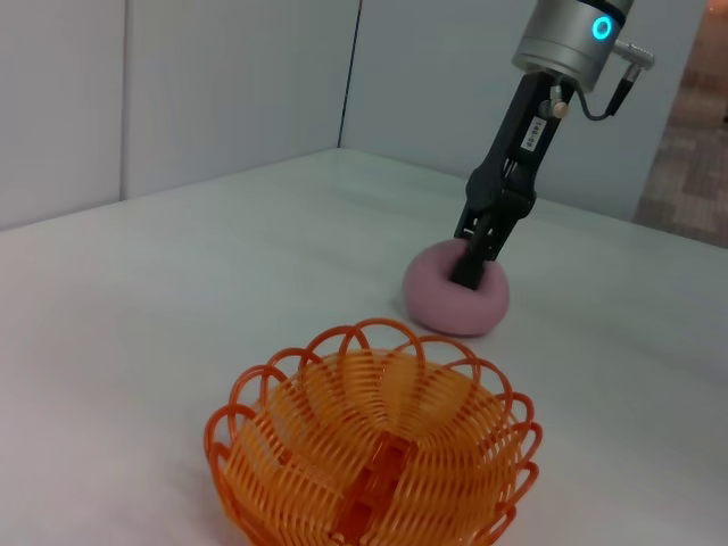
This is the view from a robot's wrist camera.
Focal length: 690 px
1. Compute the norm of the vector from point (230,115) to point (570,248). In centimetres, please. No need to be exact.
34 cm
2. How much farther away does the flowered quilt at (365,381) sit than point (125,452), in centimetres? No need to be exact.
I don't see a flowered quilt.
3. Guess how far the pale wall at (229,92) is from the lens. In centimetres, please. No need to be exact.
65 cm
